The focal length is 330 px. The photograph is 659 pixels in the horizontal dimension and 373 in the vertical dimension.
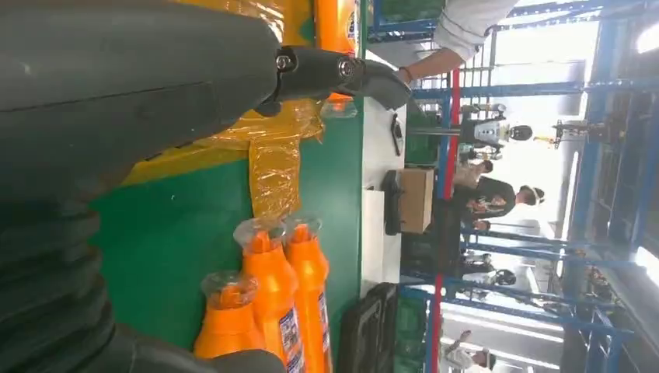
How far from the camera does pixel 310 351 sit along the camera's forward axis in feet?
1.587

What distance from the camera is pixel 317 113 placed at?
55.3 cm

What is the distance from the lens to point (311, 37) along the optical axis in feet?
1.750

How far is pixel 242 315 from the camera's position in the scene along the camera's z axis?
0.335 meters

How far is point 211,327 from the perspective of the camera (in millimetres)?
331

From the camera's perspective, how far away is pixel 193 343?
1.158 ft

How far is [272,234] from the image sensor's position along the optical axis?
1.336 ft

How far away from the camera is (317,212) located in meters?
0.595

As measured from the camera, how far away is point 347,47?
0.502m
